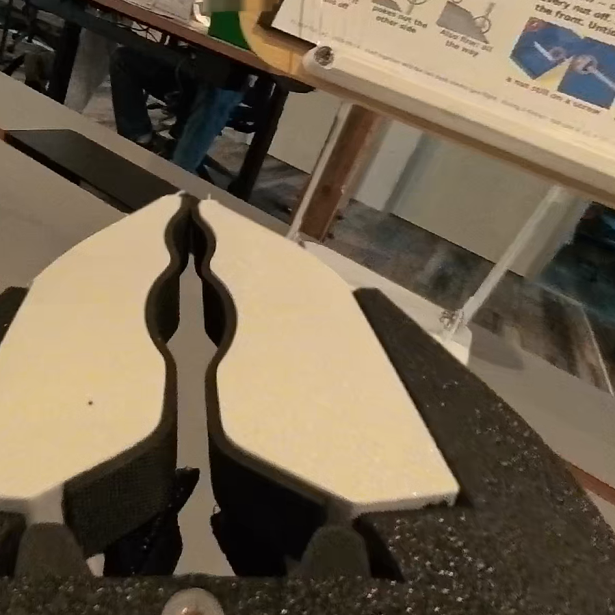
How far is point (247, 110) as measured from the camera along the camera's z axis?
2.550m

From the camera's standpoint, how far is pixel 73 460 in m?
0.064

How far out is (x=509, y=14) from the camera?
34.8 cm

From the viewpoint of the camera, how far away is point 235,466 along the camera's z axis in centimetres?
7.1

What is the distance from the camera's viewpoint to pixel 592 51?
1.143ft

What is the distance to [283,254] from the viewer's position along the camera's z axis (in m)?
0.105

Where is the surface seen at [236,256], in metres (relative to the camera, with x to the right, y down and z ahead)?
(-0.015, -0.010, 0.102)

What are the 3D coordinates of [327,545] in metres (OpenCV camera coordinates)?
(0.001, 0.024, 0.062)

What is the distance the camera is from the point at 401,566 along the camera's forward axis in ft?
0.208

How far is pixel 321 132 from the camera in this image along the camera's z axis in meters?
3.853

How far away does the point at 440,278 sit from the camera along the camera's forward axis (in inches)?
121.31
